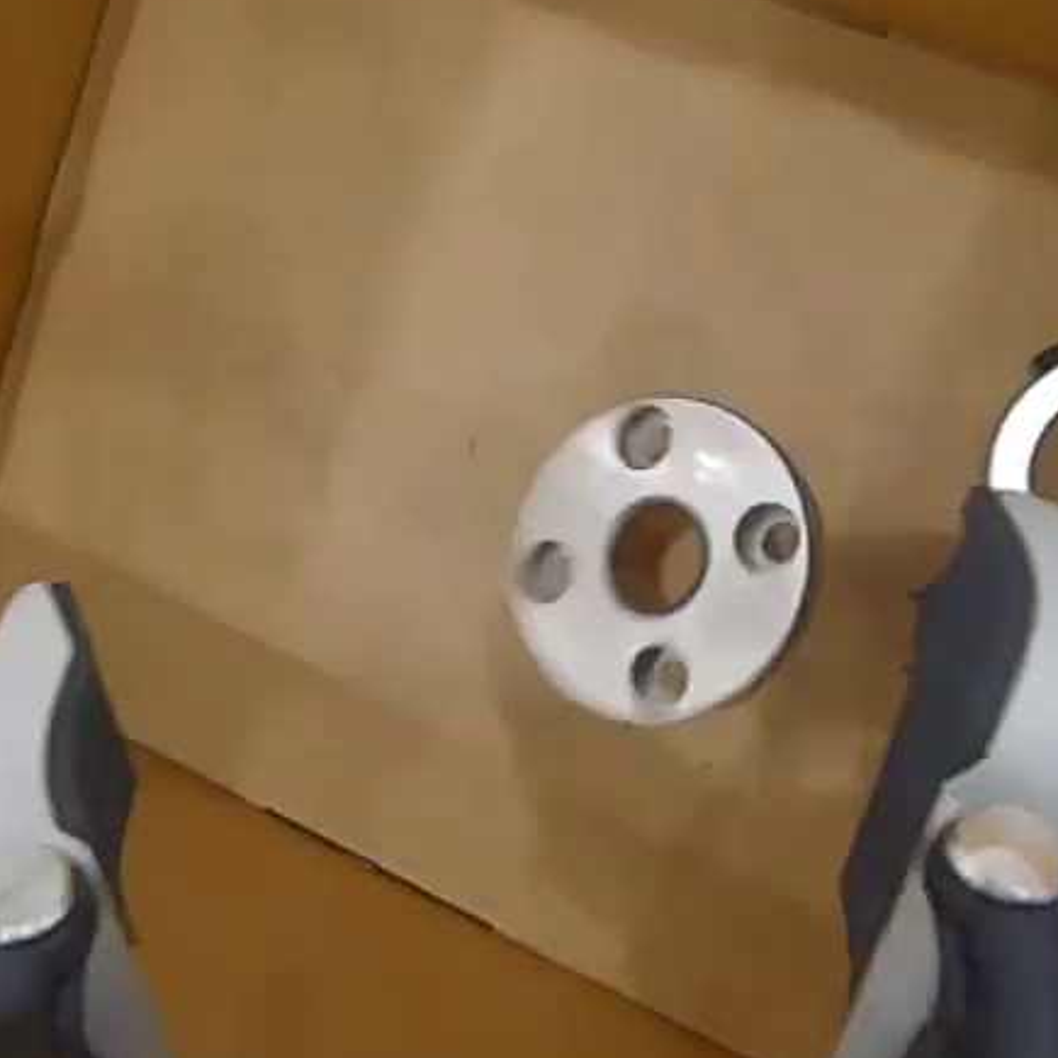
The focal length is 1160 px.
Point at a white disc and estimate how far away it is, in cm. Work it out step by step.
Location: (657, 492)
Endpoints: (547, 676), (774, 449)
Apparent span = sqrt((774 - 547)^2 + (676 - 449)^2) = 321 px
Real span ≈ 6.7 cm
Depth = focal length * real span / apparent span = 1160 * 6.7 / 321 = 24.2 cm
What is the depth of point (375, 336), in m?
0.270
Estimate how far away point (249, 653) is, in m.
0.292
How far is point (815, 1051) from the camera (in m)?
0.264
